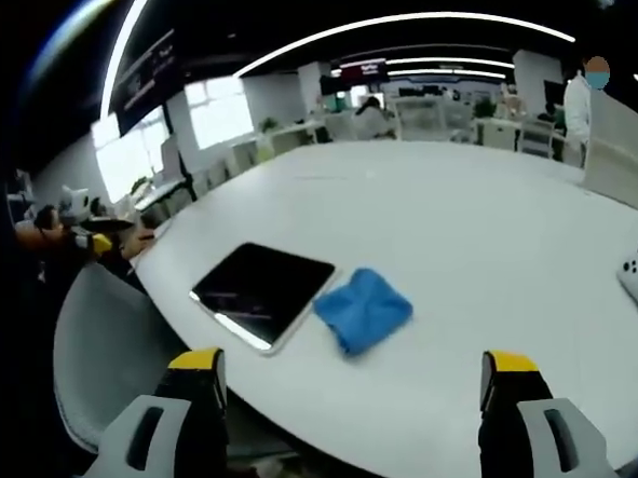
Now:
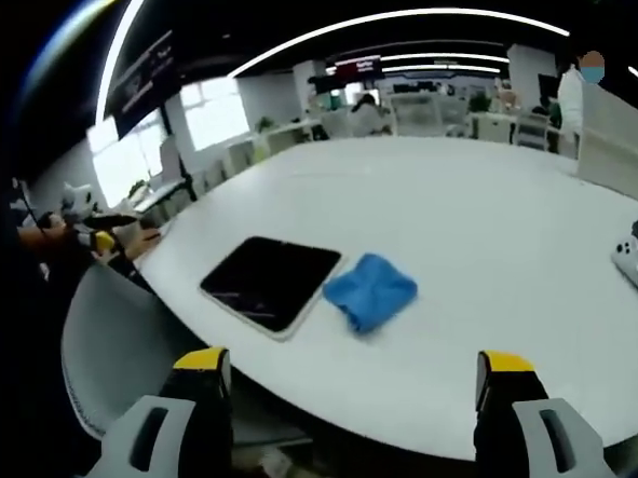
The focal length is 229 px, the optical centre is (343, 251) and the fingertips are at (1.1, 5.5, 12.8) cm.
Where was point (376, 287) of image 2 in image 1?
[370, 305]
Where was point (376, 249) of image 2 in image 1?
[370, 263]
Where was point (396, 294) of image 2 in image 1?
[390, 313]
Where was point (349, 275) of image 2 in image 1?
[342, 290]
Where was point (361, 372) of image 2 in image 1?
[348, 395]
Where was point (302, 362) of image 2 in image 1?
[289, 380]
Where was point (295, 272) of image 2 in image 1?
[287, 282]
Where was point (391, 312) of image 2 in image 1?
[383, 333]
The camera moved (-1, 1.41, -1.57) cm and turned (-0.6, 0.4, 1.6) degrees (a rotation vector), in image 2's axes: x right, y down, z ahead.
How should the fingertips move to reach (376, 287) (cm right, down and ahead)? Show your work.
In image 1: (370, 305)
Lens distortion: small
Without the rotation = (370, 305) rotated by (0.6, -0.4, -1.6) degrees = (370, 302)
Parallax in y = 302 - 287 = 15 px
Pixels from centre = 302 - 251 = 51 px
Depth = (focal length * move down - pixels from centre * move ahead) / parallax = (229 * 1.41 - 51 * (-1.57)) / 15 = (322.89 - (-80.07)) / 15 = 402.96 / 15 = 26.9 cm
Right of the camera ~ 4.0 cm
Down from the camera ~ 4.4 cm
Offset = (right, down, depth) - fingertips = (4.0, 4.4, 26.9) - (1.1, 5.5, 12.8) = (2.9, -1.1, 14.1) cm
Between the fingers? no
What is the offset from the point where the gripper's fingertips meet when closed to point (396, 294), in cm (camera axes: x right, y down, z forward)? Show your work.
In image 1: (390, 313)
Lens distortion: too large to triangulate
Estimated depth ~ 26.0 cm
Right of the camera ~ 6.3 cm
Down from the camera ~ 5.0 cm
Offset = (right, down, depth) - fingertips = (6.3, 5.0, 26.0) - (1.1, 5.5, 12.8) = (5.2, -0.5, 13.2) cm
Between the fingers? no
